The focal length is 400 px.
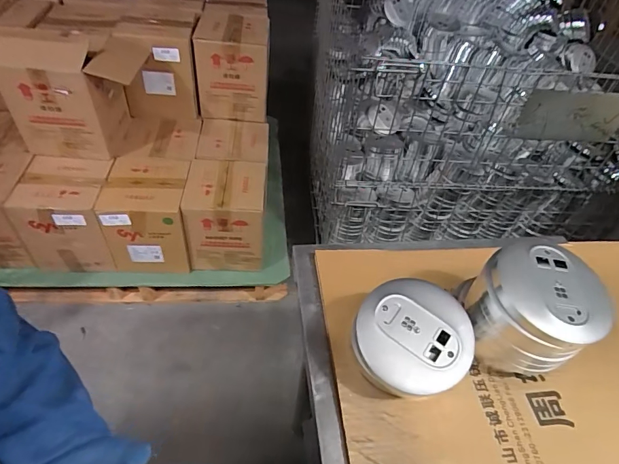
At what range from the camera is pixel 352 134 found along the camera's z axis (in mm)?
1440

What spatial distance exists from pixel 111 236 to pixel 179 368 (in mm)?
415

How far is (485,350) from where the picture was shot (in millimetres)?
498

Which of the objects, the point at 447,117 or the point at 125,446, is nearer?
the point at 125,446

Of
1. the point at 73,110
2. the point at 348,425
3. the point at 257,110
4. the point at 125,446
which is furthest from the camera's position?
the point at 257,110

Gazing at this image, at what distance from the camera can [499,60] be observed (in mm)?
1523

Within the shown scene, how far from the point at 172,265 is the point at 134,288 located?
150mm

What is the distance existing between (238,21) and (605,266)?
47.17 inches

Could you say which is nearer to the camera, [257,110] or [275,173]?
[257,110]

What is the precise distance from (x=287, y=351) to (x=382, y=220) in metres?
0.496

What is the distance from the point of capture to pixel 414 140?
50.76 inches

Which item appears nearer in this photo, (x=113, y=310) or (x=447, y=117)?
(x=113, y=310)

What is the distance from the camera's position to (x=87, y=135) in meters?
1.108

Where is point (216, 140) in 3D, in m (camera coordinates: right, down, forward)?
(-0.300, -0.294, 1.298)

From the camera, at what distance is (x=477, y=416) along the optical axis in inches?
18.35

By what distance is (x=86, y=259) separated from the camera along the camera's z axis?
117.5cm

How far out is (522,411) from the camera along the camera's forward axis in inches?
18.62

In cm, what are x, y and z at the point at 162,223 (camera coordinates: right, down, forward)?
(-40.0, -2.4, 109.4)

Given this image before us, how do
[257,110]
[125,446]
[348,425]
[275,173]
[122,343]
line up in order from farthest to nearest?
[275,173]
[257,110]
[122,343]
[348,425]
[125,446]

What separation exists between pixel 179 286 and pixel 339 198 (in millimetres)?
566

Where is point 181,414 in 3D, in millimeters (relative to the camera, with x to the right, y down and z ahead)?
(-343, 488, 1082)

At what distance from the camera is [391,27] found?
150.3cm

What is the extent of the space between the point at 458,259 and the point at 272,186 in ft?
3.277
